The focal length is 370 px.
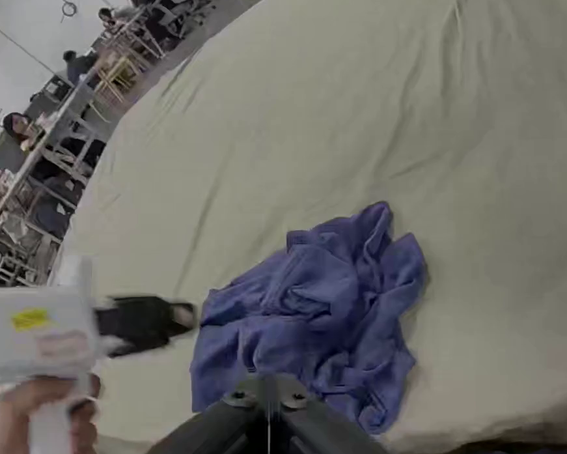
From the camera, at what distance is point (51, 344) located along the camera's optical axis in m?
0.251

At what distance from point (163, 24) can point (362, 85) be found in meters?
4.933

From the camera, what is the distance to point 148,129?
48.92 inches

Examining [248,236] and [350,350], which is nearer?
[350,350]

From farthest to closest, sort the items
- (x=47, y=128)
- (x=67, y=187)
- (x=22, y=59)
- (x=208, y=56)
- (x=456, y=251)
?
(x=22, y=59)
(x=67, y=187)
(x=47, y=128)
(x=208, y=56)
(x=456, y=251)

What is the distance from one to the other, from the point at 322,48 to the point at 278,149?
0.279 metres

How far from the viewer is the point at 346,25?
71.7cm

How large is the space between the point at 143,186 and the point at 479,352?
90.4 centimetres

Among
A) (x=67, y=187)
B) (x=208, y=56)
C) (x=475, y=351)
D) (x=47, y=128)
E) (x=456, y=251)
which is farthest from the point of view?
(x=67, y=187)

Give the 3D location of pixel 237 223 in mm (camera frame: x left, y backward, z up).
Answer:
(74, -591, 6)

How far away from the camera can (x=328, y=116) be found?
584 mm

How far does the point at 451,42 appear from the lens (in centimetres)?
48.3

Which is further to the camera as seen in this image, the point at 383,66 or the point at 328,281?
the point at 383,66

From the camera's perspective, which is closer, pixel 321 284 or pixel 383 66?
pixel 321 284

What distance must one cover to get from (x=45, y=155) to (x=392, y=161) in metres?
1.973

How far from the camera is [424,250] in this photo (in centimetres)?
36.4

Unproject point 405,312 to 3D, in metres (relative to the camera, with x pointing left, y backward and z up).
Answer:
(-0.119, -0.343, -0.084)

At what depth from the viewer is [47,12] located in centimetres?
615.5

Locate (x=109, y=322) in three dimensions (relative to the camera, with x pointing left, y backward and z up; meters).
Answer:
(0.160, -0.311, -0.090)

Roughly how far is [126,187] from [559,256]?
107.6cm

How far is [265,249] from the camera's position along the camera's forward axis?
1.700ft

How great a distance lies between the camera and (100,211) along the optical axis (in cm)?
111.7

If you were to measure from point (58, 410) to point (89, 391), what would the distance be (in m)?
0.035
